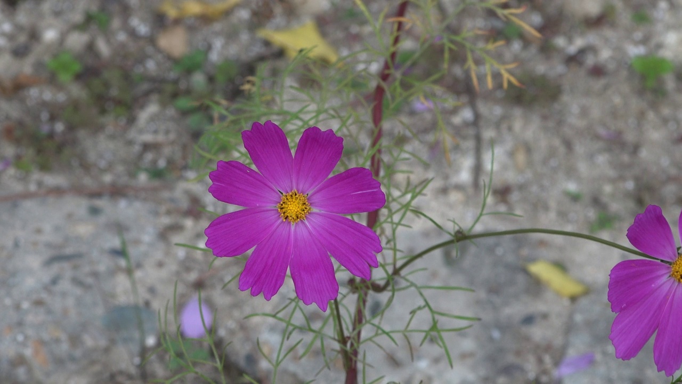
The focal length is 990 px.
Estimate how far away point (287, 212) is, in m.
0.355
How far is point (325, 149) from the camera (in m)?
0.340
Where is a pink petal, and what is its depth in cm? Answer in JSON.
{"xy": [311, 269], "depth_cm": 33.8}
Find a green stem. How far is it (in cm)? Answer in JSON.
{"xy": [514, 232], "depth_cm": 34.2}
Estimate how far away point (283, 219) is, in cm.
35.6
